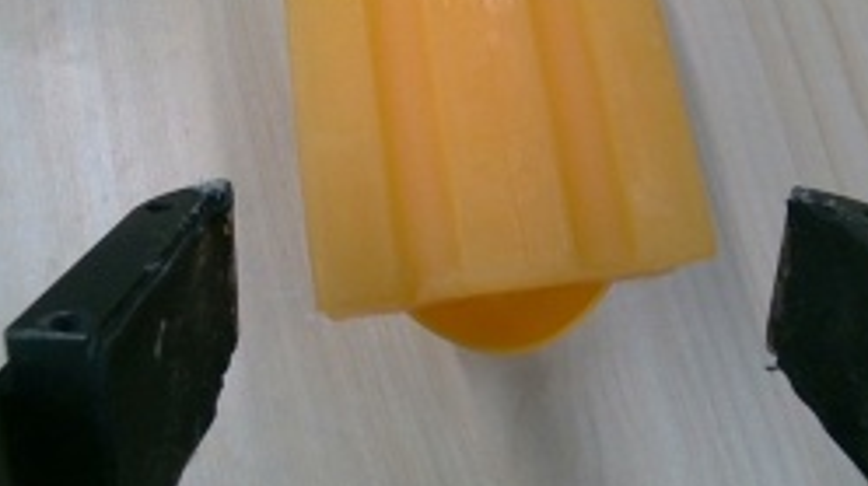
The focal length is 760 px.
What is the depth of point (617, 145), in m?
0.136
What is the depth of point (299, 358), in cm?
20.9
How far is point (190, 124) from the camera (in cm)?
22.6
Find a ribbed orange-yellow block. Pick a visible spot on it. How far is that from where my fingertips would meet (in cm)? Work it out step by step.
Where the fingertips would meet: at (489, 215), depth ~ 11.2 cm
Ribbed orange-yellow block: at (505, 180), depth ~ 13.3 cm
Forward = object depth - fingertip depth = 13.3 - 11.2 = 2.1 cm
Right of the fingertips ~ 0.5 cm
Down from the fingertips ~ -0.5 cm
Total distance = sqrt(forward**2 + right**2 + down**2) = sqrt(2.1**2 + 0.5**2 + (-0.5)**2) = 2.2 cm
